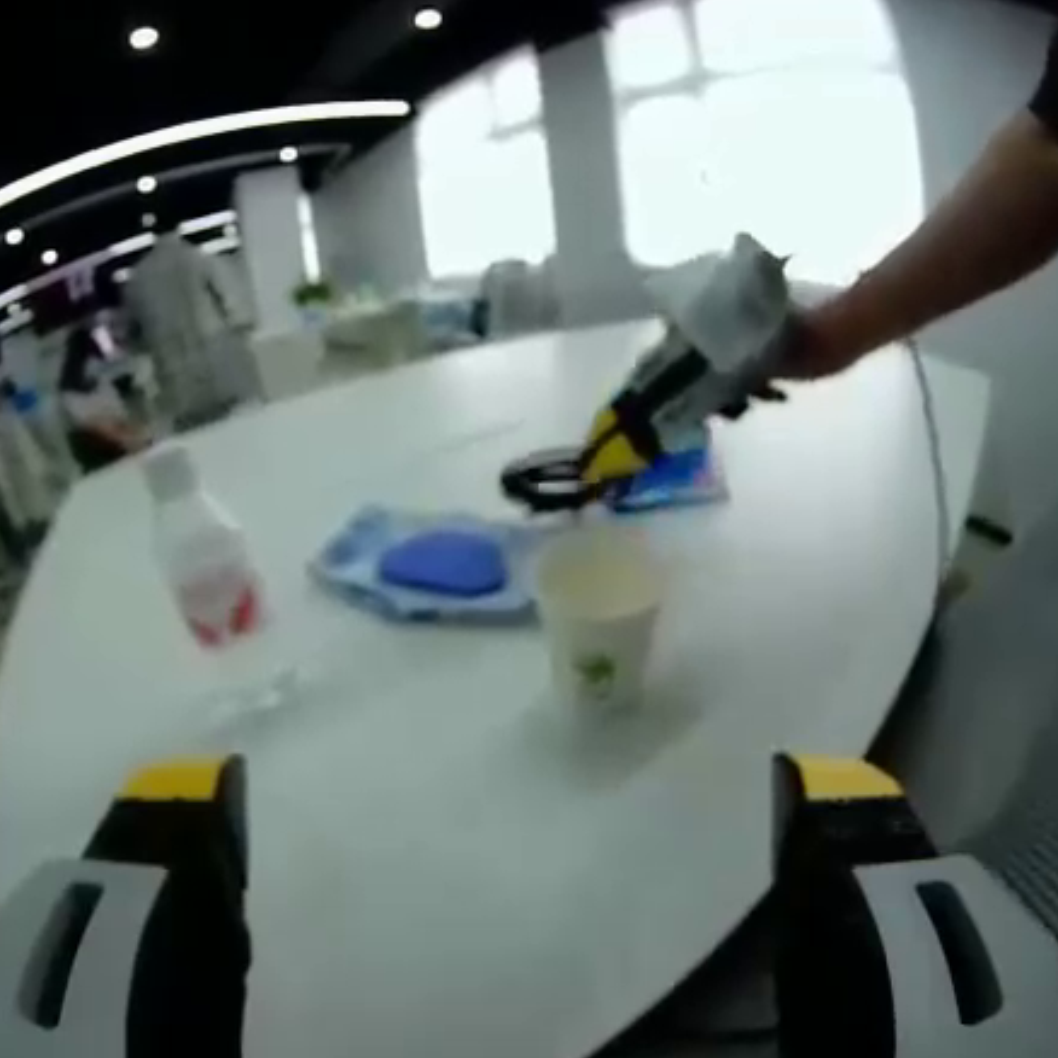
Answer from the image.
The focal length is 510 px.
If a robot mixed up left and right and fetched what it thought was the left one of the white cap at x=167, y=464 and the paper cup in this image, which would it bring, the paper cup or the white cap at x=167, y=464?
=> the paper cup
Which direction, left or right as seen by the camera, moves the white cap at x=167, y=464 horizontally farther from the paper cup?
=> left
